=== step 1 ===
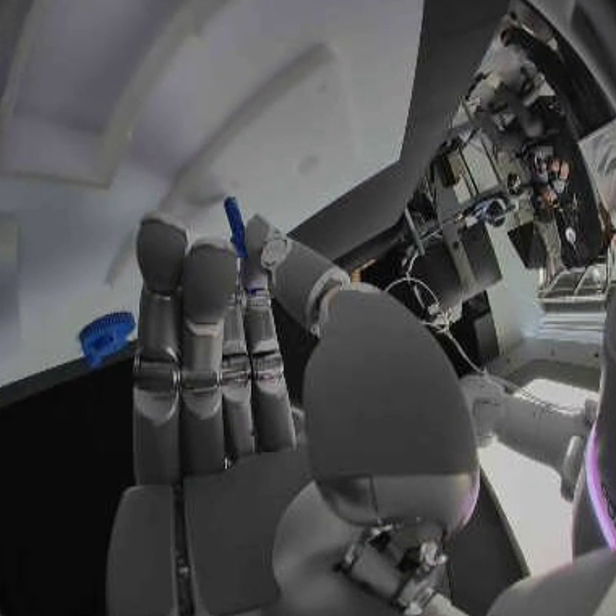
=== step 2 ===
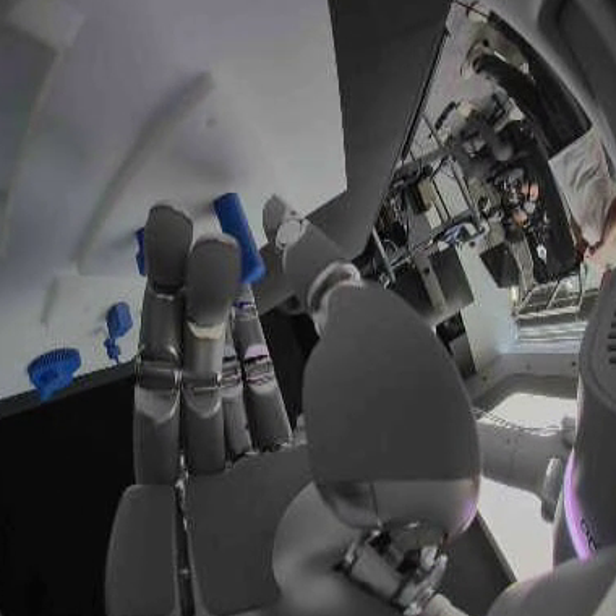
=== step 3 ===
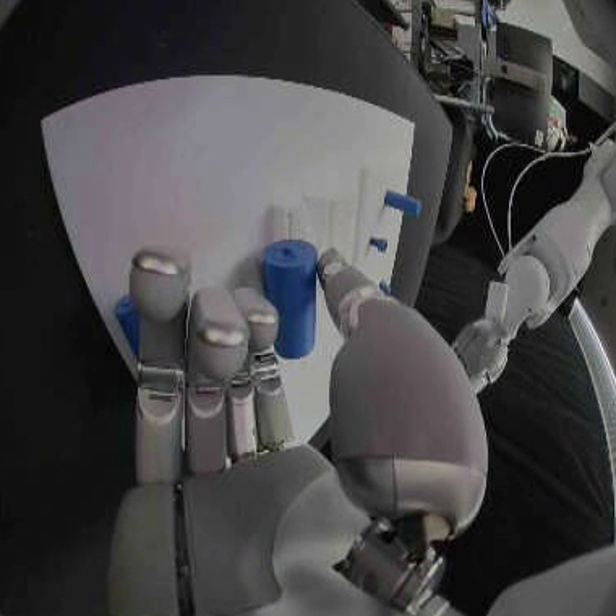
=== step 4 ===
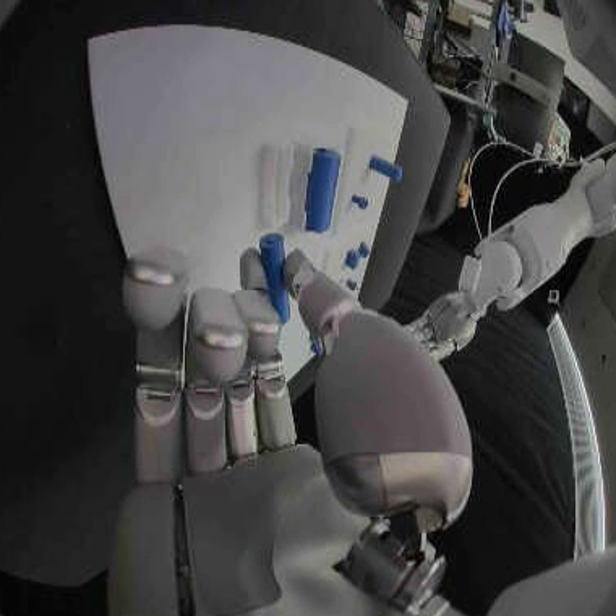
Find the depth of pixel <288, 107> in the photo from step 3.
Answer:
Depth: 11.9 cm.
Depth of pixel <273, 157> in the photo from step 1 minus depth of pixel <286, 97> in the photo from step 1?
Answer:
Around 3.4 cm, I think.
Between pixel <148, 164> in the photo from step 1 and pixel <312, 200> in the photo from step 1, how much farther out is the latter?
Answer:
My estimate is 13.2 cm.
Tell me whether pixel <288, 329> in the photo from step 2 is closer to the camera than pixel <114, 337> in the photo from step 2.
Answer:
No.
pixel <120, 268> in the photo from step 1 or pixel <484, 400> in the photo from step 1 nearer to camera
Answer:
Closer: pixel <120, 268> in the photo from step 1
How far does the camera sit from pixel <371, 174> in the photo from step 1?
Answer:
I'd say 21.8 cm.
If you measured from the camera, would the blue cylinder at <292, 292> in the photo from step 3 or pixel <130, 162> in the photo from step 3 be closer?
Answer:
Pixel <130, 162> in the photo from step 3, it seems.
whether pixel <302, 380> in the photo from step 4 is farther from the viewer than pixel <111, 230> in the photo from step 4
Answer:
Yes.
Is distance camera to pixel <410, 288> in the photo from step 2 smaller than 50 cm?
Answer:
No.
